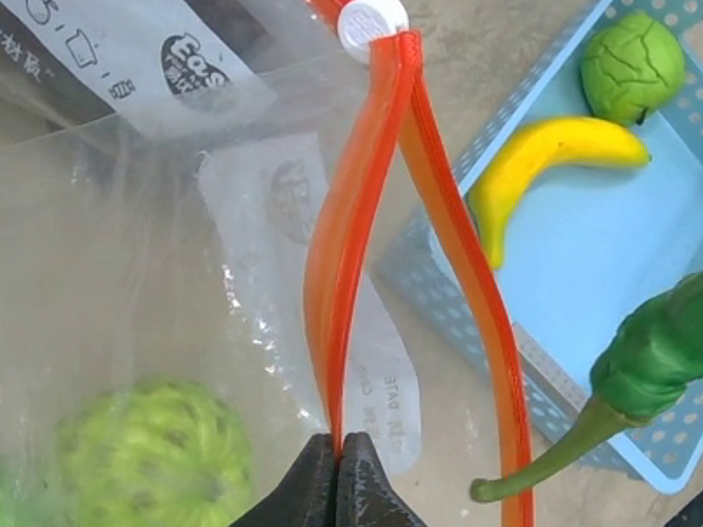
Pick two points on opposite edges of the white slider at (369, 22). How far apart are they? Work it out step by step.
True span ≈ 1.1 cm
Edge pixels: (351, 2), (383, 37)
Apparent span = √((383 - 351)² + (37 - 2)²) = 47 px
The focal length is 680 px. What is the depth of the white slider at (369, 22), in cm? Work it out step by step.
Distance from the camera = focal length · true span / apparent span = 680 · 1.1 / 47 = 15.9 cm
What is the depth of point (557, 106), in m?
0.465
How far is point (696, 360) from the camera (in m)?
0.148
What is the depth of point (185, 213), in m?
0.312
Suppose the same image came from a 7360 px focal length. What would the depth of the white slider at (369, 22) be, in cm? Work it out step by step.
Distance from the camera = focal length · true span / apparent span = 7360 · 1.1 / 47 = 172.3 cm
